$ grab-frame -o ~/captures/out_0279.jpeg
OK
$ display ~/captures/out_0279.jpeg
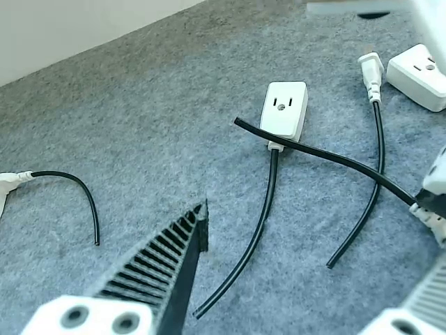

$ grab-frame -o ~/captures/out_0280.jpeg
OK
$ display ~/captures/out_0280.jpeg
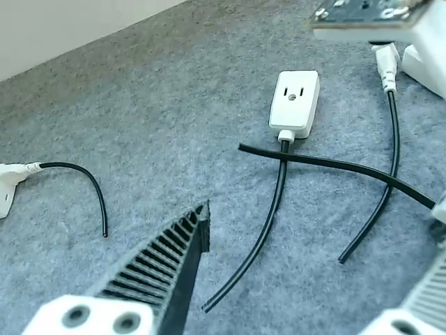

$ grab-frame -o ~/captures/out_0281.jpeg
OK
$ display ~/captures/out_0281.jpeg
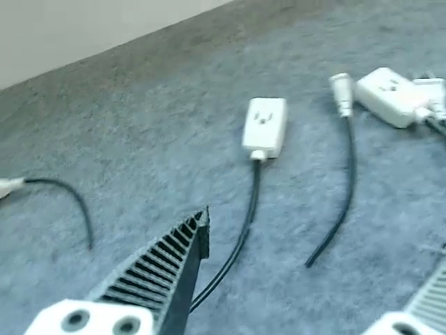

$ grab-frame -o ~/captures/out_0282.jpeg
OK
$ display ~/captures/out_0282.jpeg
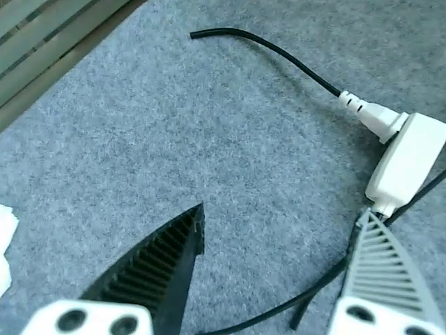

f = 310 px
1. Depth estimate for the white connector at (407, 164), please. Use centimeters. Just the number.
15.7
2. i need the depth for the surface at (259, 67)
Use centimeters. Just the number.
21.6
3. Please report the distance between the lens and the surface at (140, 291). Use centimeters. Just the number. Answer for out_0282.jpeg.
8.5
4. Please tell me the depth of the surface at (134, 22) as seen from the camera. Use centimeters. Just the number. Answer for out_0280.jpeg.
40.9
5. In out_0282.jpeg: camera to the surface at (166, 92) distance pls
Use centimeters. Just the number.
22.3
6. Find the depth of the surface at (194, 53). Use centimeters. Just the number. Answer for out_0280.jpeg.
33.2
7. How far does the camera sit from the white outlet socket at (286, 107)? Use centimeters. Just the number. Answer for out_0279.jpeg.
23.2
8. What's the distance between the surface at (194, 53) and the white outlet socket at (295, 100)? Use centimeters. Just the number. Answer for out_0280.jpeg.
15.1
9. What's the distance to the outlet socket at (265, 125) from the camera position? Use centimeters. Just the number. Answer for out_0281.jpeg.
25.3
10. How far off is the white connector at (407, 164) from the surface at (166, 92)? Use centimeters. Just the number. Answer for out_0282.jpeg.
15.6
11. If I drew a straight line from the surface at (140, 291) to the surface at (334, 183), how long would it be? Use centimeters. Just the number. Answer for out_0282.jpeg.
13.8
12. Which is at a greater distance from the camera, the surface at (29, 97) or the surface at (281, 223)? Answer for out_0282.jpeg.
surface at (29, 97)
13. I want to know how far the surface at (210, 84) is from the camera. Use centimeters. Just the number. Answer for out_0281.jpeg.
33.0
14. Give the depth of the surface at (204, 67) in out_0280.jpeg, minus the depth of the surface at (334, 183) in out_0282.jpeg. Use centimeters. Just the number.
12.5
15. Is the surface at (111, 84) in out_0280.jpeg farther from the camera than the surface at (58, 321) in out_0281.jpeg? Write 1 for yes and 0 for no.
1
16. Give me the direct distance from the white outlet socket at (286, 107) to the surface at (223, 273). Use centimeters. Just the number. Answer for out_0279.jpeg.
12.4
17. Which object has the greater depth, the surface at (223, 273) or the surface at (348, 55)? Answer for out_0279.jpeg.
surface at (348, 55)
